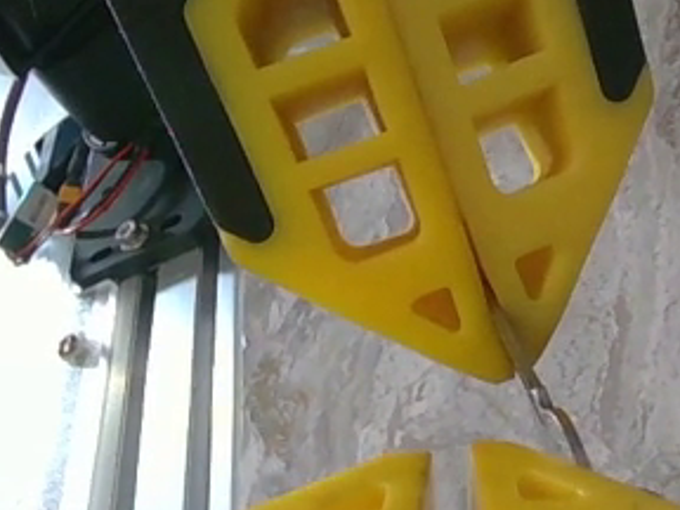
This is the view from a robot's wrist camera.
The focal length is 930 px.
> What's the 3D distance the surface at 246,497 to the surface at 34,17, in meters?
0.207 meters
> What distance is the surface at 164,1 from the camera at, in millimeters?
90 millimeters
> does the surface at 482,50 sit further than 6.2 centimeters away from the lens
yep
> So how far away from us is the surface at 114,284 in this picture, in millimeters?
405 millimeters
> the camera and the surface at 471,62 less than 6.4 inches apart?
yep
